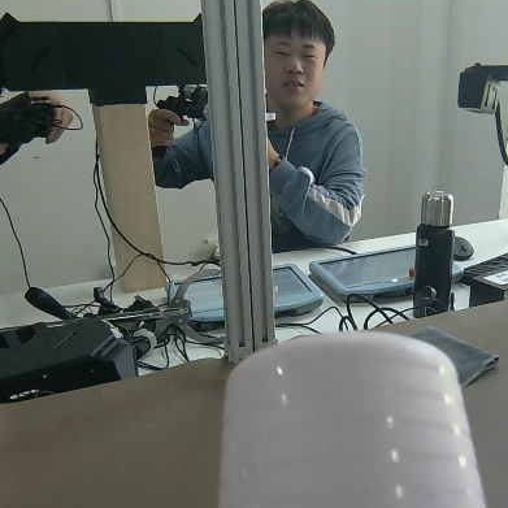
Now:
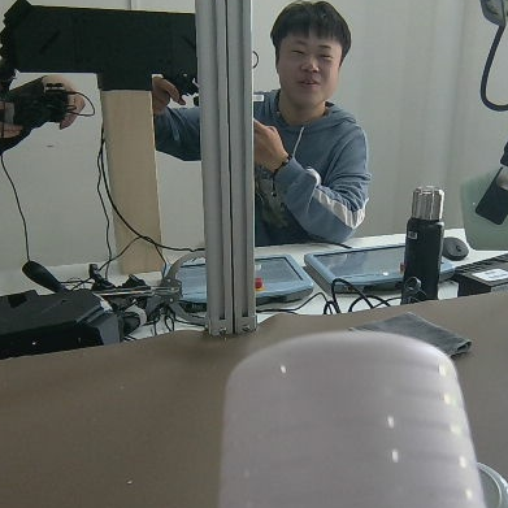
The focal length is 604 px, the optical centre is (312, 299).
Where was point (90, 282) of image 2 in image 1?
[95, 306]
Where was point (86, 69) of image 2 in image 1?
[78, 85]
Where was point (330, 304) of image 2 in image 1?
[346, 320]
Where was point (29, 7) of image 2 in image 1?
[16, 24]
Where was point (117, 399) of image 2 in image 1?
[144, 441]
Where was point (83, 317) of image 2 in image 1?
[97, 350]
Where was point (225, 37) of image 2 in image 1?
[235, 58]
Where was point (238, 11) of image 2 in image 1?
[248, 30]
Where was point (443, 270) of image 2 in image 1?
[453, 274]
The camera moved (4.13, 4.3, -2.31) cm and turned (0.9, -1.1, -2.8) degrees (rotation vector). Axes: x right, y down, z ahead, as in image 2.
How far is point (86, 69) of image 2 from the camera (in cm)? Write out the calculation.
Match in image 1: (78, 85)
Lens distortion: small
Without the rotation = (78, 85) rotated by (-0.9, 1.1, 2.8) degrees = (103, 86)
Disparity in x = 103 − 86 = 17 px
Pixels from centre = 103 − 312 = -209 px
Depth = (focal length × move right − pixels from centre × move ahead) / disparity = (604 × 4.13 − (-209) × (-2.31)) / 17 = (2494.52 − 482.79) / 17 = 2011.73 / 17 = 118.3 cm
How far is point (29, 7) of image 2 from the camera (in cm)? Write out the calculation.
Match in image 1: (16, 24)
Lens distortion: small
Without the rotation = (16, 24) rotated by (-0.9, 1.1, 2.8) degrees = (46, 24)
Disparity in x = 46 − 29 = 17 px
Pixels from centre = 46 − 312 = -266 px
Depth = (focal length × move right − pixels from centre × move ahead) / disparity = (604 × 4.13 − (-266) × (-2.31)) / 17 = (2494.52 − 614.46) / 17 = 1880.06 / 17 = 110.6 cm
